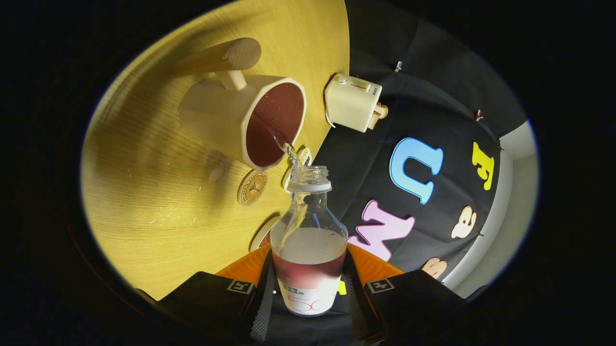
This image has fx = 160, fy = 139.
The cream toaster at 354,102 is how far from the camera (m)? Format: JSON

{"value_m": 0.385}

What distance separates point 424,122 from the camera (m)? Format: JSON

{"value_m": 0.663}

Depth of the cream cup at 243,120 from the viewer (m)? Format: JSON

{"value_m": 0.059}

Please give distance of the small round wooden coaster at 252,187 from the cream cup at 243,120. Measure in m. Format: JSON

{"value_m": 0.241}

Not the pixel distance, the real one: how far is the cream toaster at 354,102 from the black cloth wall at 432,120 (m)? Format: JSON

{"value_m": 0.656}

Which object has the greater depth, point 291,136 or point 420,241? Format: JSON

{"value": "point 420,241"}

